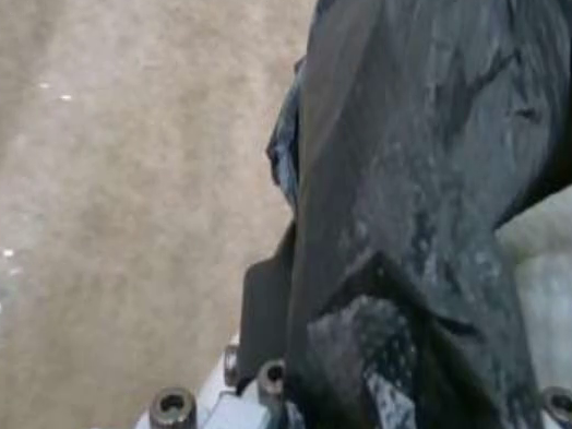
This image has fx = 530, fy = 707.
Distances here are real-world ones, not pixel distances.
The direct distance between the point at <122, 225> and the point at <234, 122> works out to 16.0 cm.
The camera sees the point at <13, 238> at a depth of 44.3 cm.
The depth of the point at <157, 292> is 47.3 cm.
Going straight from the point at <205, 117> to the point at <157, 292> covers 16.9 cm.
